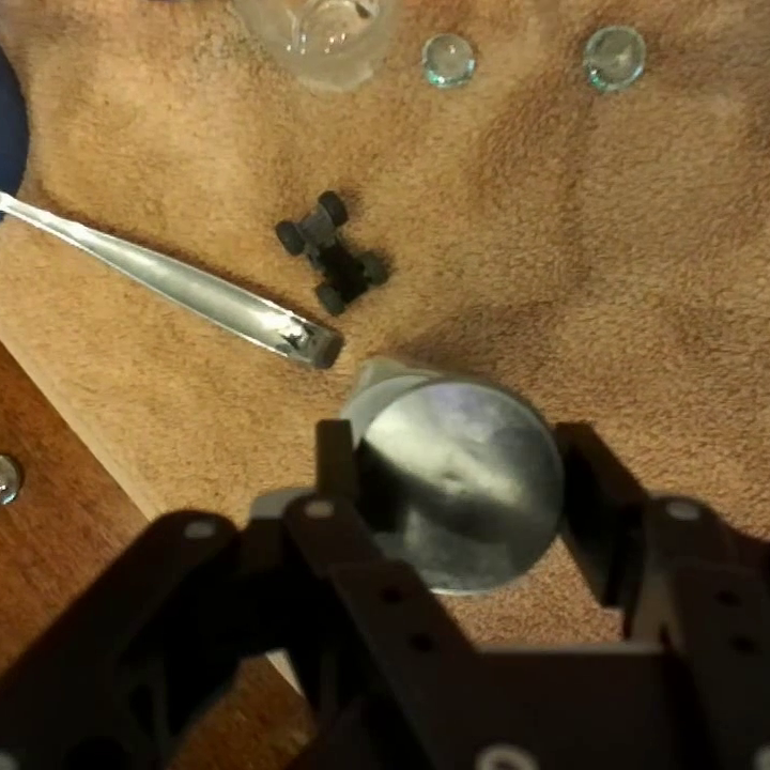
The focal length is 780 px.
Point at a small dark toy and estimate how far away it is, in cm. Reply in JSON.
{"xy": [307, 236], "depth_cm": 28.7}
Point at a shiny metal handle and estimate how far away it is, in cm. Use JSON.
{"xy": [245, 313], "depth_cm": 29.5}
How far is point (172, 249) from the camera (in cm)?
30.6
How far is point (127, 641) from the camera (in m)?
0.094
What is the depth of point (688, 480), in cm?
27.5
